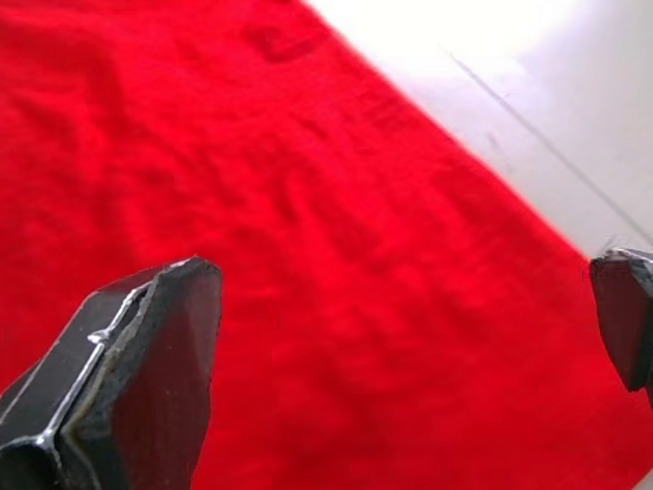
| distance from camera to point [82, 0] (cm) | 22.0 |
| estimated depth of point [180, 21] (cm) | 21.9 |
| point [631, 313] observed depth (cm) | 8.2 |
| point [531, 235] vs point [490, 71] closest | point [531, 235] |
